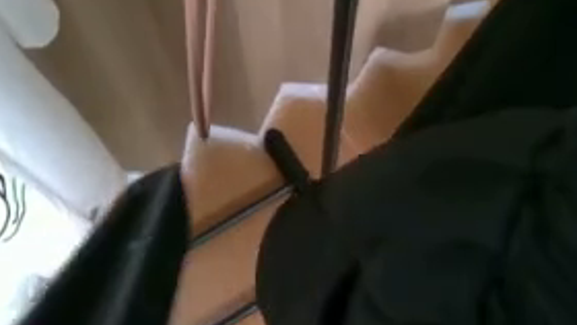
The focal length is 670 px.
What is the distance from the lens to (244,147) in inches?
53.33

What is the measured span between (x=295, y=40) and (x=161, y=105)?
0.299 m

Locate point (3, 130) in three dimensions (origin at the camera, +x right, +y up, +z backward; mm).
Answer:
(-251, 27, -623)

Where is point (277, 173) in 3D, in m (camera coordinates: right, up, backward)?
(-0.018, -0.023, -1.324)

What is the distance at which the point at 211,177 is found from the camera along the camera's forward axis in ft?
4.358

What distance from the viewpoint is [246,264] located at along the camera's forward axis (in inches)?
49.17

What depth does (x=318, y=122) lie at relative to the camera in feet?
4.502

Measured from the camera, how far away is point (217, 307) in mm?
1217

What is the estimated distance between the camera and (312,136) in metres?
1.358

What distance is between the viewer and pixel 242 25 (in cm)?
99.9

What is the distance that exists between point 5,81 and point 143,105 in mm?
394

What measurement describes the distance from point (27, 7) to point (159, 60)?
0.462 metres

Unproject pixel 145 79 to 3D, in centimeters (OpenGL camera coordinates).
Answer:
(-20.1, 11.8, -99.5)

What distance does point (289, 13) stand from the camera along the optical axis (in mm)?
1174

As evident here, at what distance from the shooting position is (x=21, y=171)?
2.114 ft
